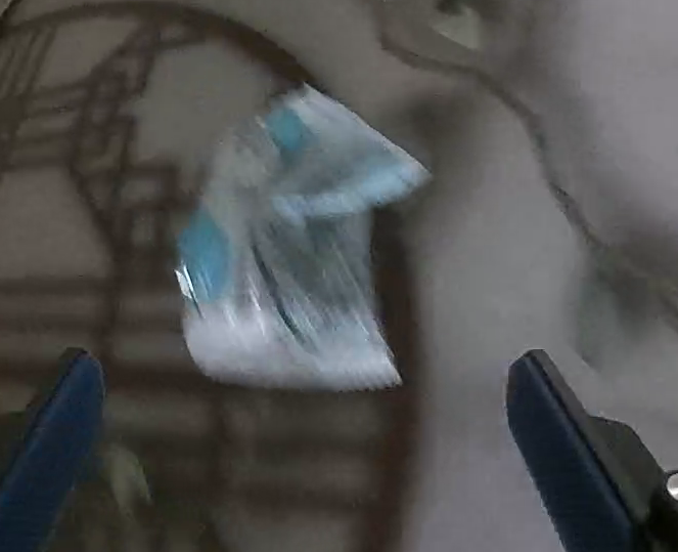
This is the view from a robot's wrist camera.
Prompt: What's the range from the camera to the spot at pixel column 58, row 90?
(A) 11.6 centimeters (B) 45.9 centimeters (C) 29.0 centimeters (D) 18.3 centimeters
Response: (C)

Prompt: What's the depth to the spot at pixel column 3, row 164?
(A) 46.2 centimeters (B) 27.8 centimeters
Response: (B)

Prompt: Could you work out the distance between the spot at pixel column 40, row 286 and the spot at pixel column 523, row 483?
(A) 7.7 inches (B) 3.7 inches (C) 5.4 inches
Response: (A)

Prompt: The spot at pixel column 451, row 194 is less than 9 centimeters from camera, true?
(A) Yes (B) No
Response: (B)

